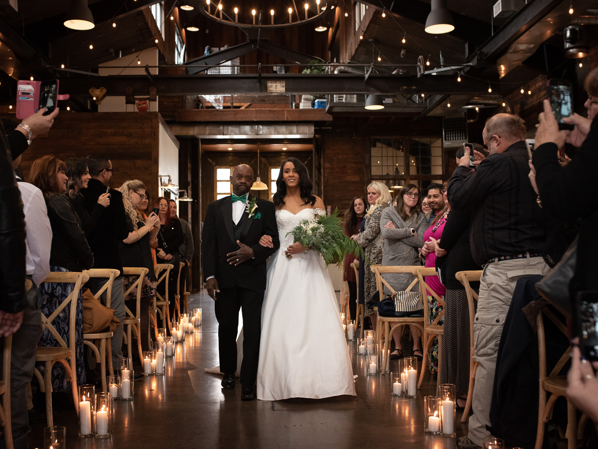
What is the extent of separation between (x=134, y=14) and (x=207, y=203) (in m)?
7.11

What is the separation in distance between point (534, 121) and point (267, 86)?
5.12 metres

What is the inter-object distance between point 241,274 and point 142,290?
1.59m

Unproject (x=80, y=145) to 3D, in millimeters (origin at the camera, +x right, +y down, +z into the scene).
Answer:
(-4186, -1520, 11068)

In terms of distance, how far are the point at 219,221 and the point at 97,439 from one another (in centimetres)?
191

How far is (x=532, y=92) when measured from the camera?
11.5 meters

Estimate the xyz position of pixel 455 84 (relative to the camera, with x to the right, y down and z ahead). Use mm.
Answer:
(2950, -2646, 11301)

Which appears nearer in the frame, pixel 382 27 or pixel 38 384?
pixel 38 384

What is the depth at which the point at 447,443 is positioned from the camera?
11.0 feet

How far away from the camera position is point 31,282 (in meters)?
2.78

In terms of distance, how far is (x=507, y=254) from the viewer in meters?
3.13

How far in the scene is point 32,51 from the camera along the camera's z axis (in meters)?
8.94

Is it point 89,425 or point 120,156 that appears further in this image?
point 120,156

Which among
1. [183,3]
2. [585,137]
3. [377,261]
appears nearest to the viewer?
[585,137]

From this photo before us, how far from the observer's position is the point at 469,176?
3.29 m

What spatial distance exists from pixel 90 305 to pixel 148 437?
3.89 feet

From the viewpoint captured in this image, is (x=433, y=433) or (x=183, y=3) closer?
(x=433, y=433)

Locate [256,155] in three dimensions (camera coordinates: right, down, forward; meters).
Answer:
(-1.28, -2.06, 17.41)

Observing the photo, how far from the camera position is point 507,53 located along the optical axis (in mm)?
9016

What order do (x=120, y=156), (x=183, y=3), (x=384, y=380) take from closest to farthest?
(x=384, y=380) < (x=120, y=156) < (x=183, y=3)

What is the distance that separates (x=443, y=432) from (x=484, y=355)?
0.64 m

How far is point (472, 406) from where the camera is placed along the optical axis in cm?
363

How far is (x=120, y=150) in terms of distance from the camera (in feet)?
36.7
